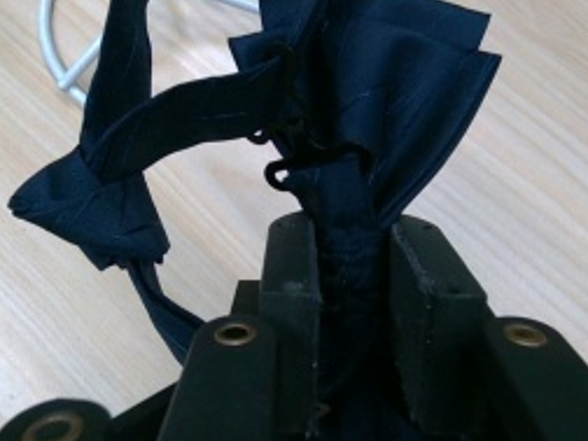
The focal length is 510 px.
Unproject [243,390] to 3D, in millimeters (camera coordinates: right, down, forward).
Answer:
(-6, 21, 61)

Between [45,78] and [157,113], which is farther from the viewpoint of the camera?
[45,78]

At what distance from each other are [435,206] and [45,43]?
20.2cm

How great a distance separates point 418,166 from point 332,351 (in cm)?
3.9

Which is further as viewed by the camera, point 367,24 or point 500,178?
point 500,178

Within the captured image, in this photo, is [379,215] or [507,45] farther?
[507,45]

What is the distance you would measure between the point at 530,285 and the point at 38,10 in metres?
0.270

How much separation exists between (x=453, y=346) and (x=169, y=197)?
0.176m

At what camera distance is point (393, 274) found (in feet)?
0.310

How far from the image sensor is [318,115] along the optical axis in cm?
9.8

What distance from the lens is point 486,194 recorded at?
23.9cm

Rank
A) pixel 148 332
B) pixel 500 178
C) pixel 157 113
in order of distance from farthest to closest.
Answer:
pixel 500 178, pixel 148 332, pixel 157 113

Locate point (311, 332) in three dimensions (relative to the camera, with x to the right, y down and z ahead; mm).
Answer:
(3, 17, 78)

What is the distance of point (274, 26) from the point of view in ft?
0.317

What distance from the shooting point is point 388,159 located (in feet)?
0.316

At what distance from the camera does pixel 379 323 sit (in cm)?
9.8

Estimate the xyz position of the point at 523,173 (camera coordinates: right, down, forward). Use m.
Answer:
(0.112, -0.023, 0.243)

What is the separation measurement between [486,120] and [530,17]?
0.228ft

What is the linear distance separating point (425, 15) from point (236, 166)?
15.3 centimetres

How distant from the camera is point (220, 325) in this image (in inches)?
2.94

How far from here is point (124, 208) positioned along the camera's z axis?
0.098 metres

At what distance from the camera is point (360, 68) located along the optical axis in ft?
0.306

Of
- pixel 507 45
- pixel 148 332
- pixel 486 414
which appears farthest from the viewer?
pixel 507 45
